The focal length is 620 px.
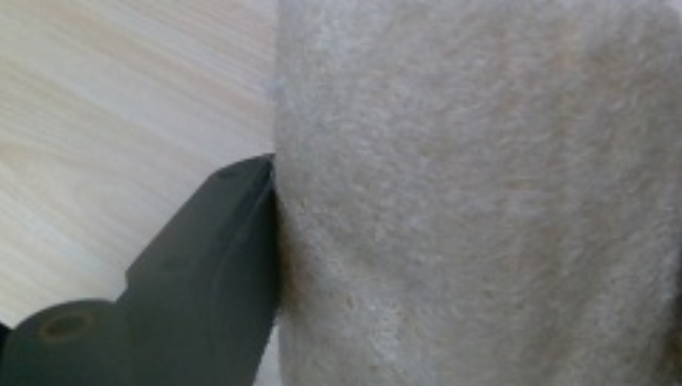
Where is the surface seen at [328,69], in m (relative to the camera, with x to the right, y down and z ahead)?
(-0.001, -0.015, 0.076)

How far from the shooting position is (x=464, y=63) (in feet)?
0.228

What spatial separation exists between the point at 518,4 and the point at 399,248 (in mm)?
33

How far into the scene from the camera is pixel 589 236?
0.074 metres

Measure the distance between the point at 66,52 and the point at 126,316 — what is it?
0.203 m

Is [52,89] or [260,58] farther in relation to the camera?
[52,89]

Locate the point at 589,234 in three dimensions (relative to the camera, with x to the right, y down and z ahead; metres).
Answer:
(0.031, 0.005, 0.073)

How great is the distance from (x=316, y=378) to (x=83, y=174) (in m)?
0.194

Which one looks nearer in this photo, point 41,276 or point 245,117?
point 245,117

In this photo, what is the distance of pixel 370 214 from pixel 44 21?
0.214 meters

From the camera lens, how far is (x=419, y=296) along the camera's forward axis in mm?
77

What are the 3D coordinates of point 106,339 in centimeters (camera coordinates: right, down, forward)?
(-2.4, 1.5, 6.7)

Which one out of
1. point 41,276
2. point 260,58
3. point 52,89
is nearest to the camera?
point 260,58

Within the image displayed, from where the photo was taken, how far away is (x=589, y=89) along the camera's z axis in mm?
69

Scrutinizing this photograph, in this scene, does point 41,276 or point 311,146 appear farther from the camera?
point 41,276

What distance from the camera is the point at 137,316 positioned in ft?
0.229

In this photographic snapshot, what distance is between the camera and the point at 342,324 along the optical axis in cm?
8.3

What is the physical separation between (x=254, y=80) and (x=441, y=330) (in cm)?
16.2

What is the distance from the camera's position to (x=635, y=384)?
0.078 m

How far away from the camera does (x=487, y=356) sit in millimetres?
76

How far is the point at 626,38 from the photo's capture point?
6.8cm

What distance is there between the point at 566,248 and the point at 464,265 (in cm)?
1.3

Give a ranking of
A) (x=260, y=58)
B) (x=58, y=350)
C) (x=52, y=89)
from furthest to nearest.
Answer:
(x=52, y=89), (x=260, y=58), (x=58, y=350)
